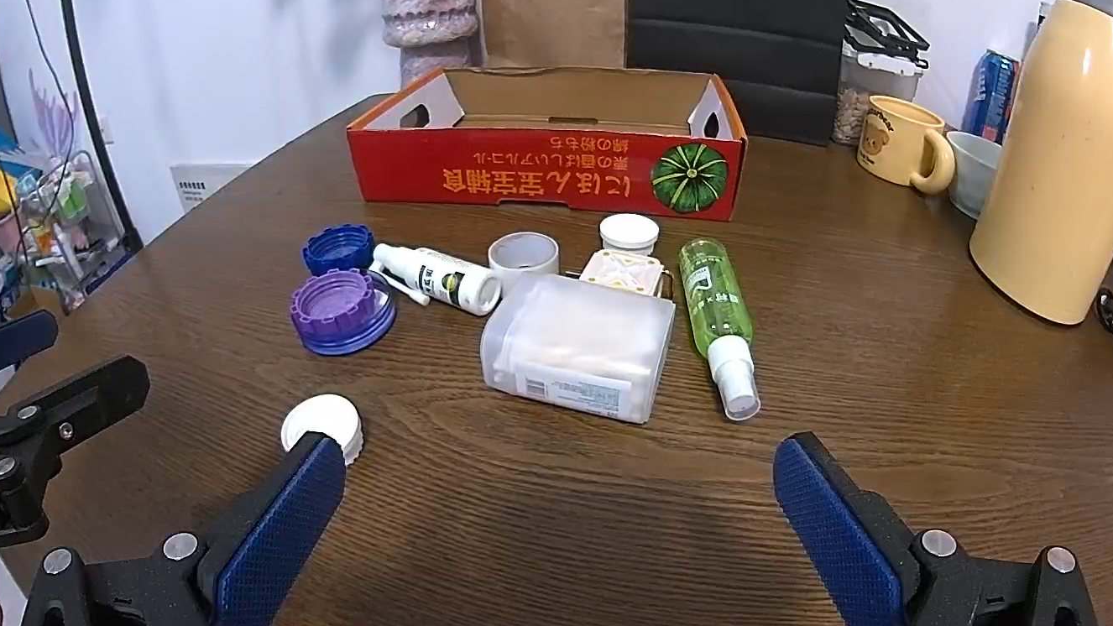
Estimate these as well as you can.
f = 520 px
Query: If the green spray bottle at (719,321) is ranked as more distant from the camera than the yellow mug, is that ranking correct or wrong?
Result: Wrong
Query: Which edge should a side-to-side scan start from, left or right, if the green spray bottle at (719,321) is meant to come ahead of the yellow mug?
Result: Left
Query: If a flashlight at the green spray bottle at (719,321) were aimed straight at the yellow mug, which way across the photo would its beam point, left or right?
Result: Right
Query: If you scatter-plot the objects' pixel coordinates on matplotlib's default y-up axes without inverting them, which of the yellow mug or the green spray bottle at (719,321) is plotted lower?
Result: The yellow mug
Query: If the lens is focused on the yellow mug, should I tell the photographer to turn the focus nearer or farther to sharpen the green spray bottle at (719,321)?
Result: Nearer
